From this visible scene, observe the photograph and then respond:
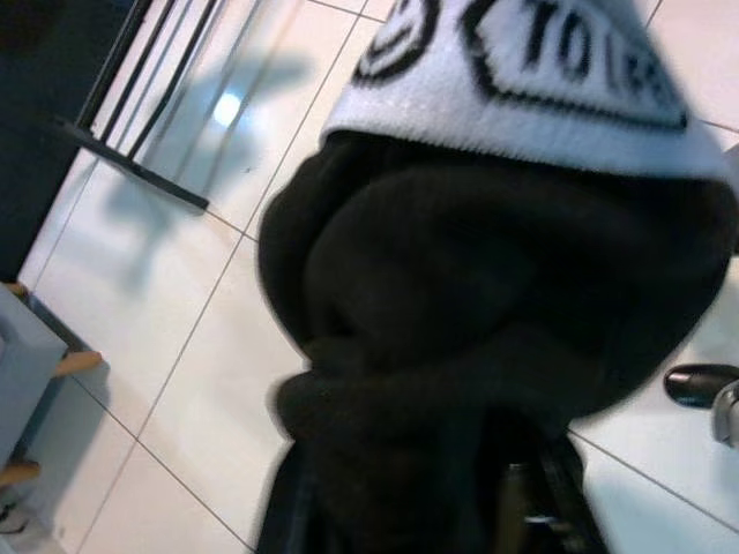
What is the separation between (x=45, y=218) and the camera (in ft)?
3.949

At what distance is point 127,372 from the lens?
104.3 centimetres

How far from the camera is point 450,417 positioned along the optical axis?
7.0 cm

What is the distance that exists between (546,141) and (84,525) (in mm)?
1300

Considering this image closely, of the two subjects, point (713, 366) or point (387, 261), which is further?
point (713, 366)

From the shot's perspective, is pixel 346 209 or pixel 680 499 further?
pixel 680 499

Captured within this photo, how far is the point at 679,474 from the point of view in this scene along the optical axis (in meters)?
0.684

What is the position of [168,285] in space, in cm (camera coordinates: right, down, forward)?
(-45.4, 2.3, 103.3)

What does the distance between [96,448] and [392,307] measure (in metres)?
1.225

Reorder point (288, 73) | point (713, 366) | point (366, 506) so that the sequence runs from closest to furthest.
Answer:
point (366, 506) < point (713, 366) < point (288, 73)

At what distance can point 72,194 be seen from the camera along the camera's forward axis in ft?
3.799

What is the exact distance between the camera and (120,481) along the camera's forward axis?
1015 mm

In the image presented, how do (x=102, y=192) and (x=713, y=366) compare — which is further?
(x=102, y=192)

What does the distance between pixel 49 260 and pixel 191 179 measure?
461mm

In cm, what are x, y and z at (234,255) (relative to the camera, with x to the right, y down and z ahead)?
(-29.1, -4.2, 98.7)

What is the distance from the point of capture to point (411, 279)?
0.068 m

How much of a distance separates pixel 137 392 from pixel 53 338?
20.6 centimetres

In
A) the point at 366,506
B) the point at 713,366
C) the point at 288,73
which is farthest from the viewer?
the point at 288,73

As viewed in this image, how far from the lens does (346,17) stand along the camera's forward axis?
956 mm

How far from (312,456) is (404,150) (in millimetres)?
48

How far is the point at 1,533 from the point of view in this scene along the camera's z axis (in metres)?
0.960

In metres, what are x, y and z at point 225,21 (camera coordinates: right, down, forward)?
(-0.331, -0.574, 1.045)
